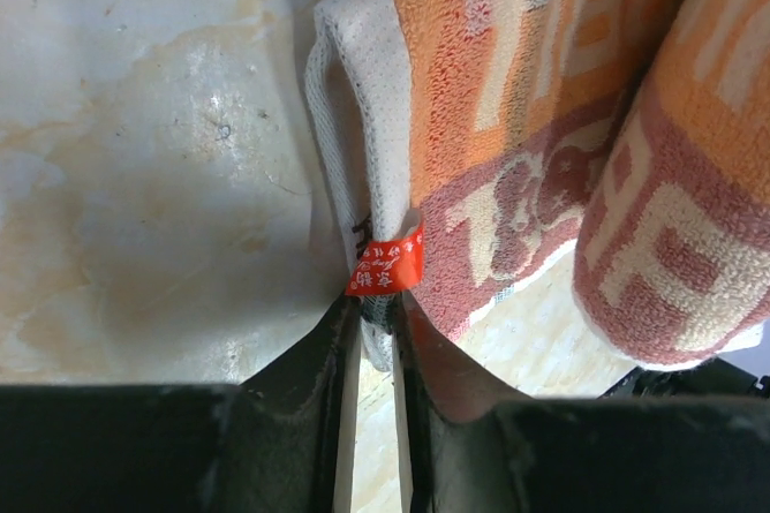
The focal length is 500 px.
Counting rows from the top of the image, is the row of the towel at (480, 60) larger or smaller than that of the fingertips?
smaller
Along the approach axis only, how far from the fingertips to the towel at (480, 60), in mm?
28 millimetres
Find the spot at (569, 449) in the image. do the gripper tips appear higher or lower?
higher
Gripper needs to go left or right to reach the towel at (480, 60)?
right
